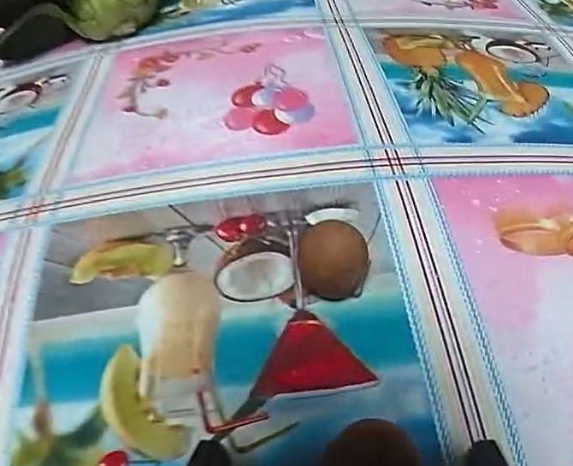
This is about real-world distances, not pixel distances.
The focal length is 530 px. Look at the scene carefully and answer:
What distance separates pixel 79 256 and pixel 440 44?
0.22 m

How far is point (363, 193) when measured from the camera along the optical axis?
19.1cm

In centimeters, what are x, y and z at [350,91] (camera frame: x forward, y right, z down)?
(24.2, 2.9, -6.7)

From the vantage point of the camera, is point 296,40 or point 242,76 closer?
point 242,76

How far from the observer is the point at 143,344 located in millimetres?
152

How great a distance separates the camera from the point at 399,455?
10.3 cm

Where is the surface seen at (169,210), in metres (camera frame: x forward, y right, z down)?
(0.191, -0.043, -0.009)

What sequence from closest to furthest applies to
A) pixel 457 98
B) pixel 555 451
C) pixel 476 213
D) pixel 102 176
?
pixel 555 451 < pixel 476 213 < pixel 102 176 < pixel 457 98

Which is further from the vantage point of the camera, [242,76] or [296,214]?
[242,76]

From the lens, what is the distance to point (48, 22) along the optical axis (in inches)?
11.73

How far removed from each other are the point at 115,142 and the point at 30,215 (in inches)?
2.04

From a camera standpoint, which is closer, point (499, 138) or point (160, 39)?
point (499, 138)

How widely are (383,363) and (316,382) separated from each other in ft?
0.07

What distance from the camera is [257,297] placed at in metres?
0.16

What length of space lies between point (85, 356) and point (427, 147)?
151 mm

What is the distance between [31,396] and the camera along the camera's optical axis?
142mm

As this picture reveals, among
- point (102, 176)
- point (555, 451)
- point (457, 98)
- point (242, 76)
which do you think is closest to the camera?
point (555, 451)

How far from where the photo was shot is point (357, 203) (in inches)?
7.37

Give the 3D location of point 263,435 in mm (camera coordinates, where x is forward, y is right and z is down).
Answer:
(130, -7, 52)

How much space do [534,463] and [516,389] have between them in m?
0.02

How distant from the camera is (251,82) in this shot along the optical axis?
0.25 m

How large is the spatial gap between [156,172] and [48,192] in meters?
0.05

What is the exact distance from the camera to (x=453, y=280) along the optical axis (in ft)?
0.53
